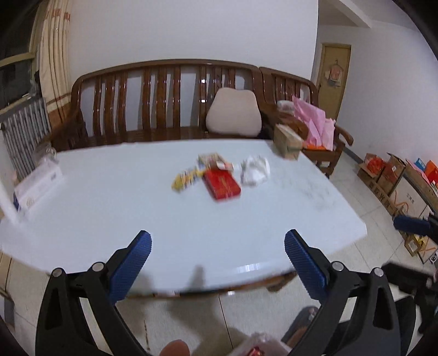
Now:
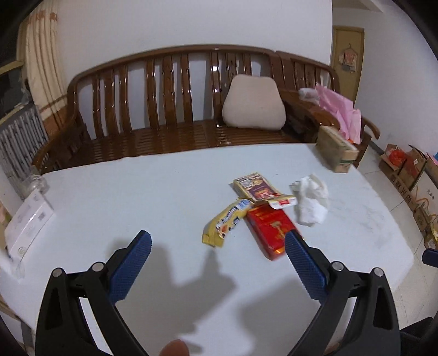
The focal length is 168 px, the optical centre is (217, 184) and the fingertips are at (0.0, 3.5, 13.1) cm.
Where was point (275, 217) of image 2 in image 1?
[221, 175]
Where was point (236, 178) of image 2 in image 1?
[200, 155]
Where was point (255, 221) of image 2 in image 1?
[208, 178]
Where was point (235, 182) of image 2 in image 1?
[199, 157]
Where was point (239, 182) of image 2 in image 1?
[202, 157]
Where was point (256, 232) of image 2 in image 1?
[208, 184]
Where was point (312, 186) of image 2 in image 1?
[255, 160]
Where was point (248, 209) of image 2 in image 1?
[205, 171]
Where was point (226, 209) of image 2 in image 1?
[189, 169]
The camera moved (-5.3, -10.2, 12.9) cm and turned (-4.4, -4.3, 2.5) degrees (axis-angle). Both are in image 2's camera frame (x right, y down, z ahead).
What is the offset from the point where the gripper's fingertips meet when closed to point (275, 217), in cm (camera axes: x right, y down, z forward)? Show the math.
Match in image 1: (221, 175)
Lens distortion: small
With the camera's turn undone = (221, 175) rotated by (4.4, 4.3, -2.5) degrees = (233, 161)
Parallax in y = 161 - 217 = -56 px
Pixels from centre = 161 - 184 = -23 px
Depth = (focal length * move down - pixels from centre * move ahead) / parallax = (168 * (-10.2) - (-23) * 12.9) / (-56) = (-1713.6 - (-296.7)) / (-56) = -1416.9 / (-56) = 25.3 cm
Right of the camera: about 9.2 cm
Down from the camera: about 5.2 cm
From the fingertips = (right, down, depth) - fingertips = (9.2, 5.2, 25.3) - (0.0, 3.5, 13.1) = (9.2, 1.7, 12.2) cm
Between the fingers? no
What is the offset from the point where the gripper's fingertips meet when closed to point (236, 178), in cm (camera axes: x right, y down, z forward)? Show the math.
Match in image 1: (200, 155)
Lens distortion: small
With the camera's turn undone = (200, 155) rotated by (4.4, 4.3, -2.5) degrees = (211, 142)
Parallax in y = 142 - 178 = -36 px
Pixels from centre = 142 - 184 = -42 px
Depth = (focal length * move down - pixels from centre * move ahead) / parallax = (168 * (-10.2) - (-42) * 12.9) / (-36) = (-1713.6 - (-541.8)) / (-36) = -1171.8 / (-36) = 32.5 cm
Right of the camera: about 3.6 cm
Down from the camera: about -1.0 cm
From the fingertips = (right, down, depth) - fingertips = (3.6, -1.0, 32.5) - (0.0, 3.5, 13.1) = (3.6, -4.5, 19.4) cm
Between the fingers? no
